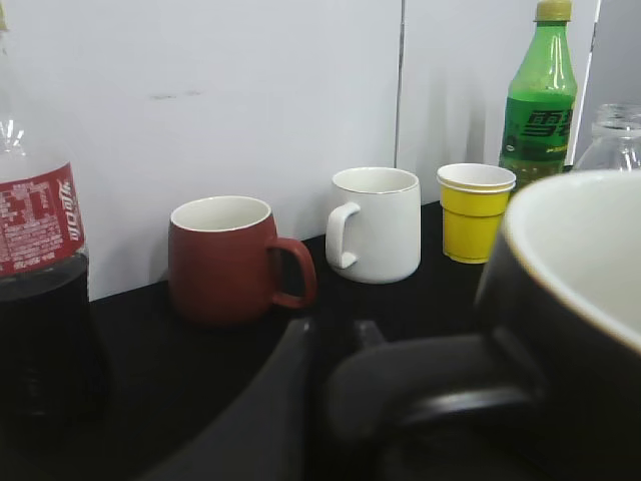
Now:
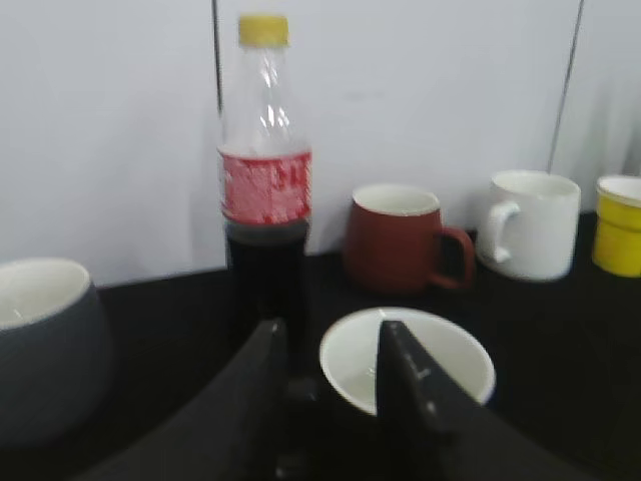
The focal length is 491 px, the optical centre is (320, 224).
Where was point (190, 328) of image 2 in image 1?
out of view
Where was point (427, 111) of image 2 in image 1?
hidden
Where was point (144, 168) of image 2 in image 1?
out of view
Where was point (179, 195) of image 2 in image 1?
out of view
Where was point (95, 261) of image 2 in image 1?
out of view
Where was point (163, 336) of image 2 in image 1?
out of view
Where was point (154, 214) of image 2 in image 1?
out of view
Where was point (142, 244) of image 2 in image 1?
out of view
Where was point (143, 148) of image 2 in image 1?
out of view
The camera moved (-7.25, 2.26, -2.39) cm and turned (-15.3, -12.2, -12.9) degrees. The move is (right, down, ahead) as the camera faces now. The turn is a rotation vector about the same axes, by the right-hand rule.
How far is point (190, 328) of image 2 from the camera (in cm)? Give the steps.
Same point in image 1: out of view, so can't triangulate
Depth by eye ~ 39.9 cm
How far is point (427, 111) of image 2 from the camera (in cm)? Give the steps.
Same point in image 1: hidden, so can't triangulate
Depth by eye ~ 52.6 cm
